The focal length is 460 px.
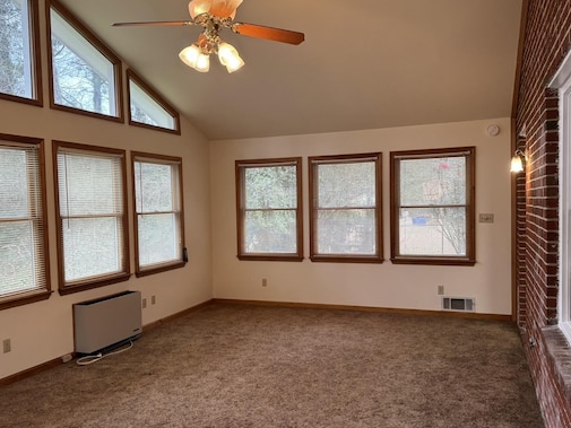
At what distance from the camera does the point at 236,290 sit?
6.87 meters

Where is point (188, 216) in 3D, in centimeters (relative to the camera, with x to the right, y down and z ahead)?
(-135, 3, 637)

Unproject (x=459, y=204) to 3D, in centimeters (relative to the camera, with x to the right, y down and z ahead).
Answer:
(219, -11, 572)

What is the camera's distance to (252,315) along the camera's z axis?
612 cm

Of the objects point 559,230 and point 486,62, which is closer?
point 559,230

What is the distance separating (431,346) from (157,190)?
12.2ft

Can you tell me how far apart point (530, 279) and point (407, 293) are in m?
2.55

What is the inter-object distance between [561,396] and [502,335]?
9.90ft

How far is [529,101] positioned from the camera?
3.61 meters

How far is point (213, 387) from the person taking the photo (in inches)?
147

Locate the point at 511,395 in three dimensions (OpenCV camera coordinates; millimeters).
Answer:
(1701, 1369, 3400)

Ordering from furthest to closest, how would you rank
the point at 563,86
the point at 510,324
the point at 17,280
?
the point at 510,324 > the point at 17,280 > the point at 563,86

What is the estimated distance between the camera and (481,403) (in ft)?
10.8

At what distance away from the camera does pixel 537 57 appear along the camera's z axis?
307cm

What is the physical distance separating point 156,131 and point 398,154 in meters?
3.10

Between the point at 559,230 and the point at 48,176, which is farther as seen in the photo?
the point at 48,176

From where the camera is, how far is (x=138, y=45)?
4925mm

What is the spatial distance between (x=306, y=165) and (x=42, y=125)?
3349mm

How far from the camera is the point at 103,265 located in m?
4.98

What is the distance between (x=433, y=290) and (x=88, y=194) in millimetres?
4273

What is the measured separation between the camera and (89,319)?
449 centimetres

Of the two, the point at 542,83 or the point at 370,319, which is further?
the point at 370,319

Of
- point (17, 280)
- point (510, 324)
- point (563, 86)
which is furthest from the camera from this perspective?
point (510, 324)
